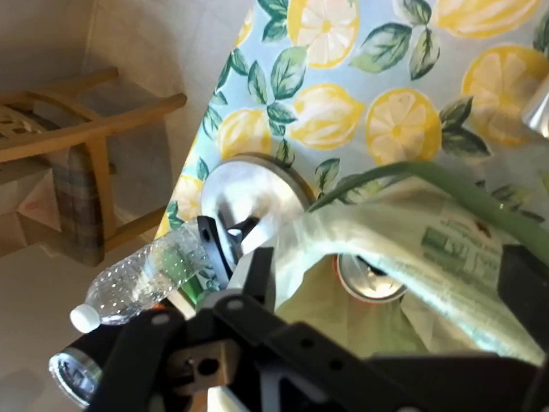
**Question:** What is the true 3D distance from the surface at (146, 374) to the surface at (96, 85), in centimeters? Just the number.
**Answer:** 161.2

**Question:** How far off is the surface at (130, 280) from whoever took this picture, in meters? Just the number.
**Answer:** 0.480

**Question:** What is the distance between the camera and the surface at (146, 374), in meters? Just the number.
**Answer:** 0.090

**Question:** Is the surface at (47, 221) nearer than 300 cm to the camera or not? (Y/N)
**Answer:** Y

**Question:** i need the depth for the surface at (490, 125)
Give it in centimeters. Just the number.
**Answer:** 34.3

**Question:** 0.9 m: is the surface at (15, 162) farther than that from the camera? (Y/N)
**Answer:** Y

